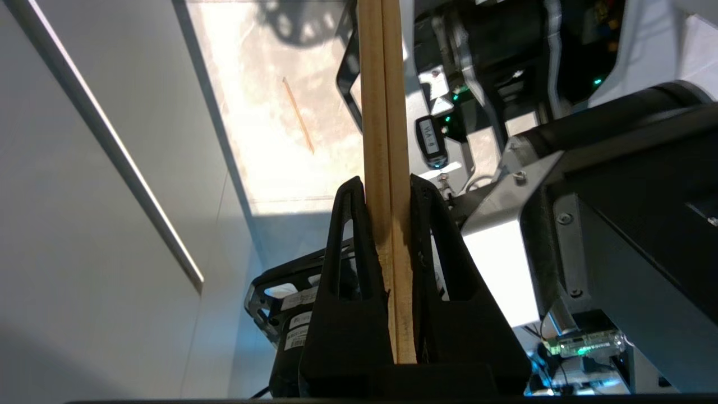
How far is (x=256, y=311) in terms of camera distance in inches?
15.20

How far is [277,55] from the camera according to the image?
2.691 feet

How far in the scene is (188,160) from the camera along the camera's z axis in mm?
678

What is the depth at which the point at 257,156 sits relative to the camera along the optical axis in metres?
1.031

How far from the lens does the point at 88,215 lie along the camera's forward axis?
38.6 centimetres

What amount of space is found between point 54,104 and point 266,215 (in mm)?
900

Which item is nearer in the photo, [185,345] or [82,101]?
[82,101]

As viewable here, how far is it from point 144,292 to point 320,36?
618 mm

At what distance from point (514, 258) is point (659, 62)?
0.565 metres

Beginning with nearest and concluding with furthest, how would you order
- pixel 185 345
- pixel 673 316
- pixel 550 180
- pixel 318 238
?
pixel 673 316 < pixel 550 180 < pixel 185 345 < pixel 318 238

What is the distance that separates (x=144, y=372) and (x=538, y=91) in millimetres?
774

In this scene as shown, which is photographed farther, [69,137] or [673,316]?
[69,137]

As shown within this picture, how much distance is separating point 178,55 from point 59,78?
1.145ft

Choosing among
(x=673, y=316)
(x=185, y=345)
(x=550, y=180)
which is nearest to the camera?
(x=673, y=316)

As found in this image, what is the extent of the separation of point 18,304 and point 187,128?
0.459 metres

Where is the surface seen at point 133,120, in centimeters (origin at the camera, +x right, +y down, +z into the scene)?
(-30.5, -11.7, 49.1)

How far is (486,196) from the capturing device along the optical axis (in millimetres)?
326

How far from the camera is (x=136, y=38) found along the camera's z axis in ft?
1.685

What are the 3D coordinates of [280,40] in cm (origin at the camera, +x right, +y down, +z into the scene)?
(-17.2, -36.5, 79.7)

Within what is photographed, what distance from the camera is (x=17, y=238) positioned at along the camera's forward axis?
29.9 cm

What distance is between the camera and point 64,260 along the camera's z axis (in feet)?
1.138

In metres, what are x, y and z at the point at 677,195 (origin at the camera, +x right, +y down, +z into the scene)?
(0.220, -0.008, 0.248)

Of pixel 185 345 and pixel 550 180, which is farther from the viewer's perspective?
pixel 185 345
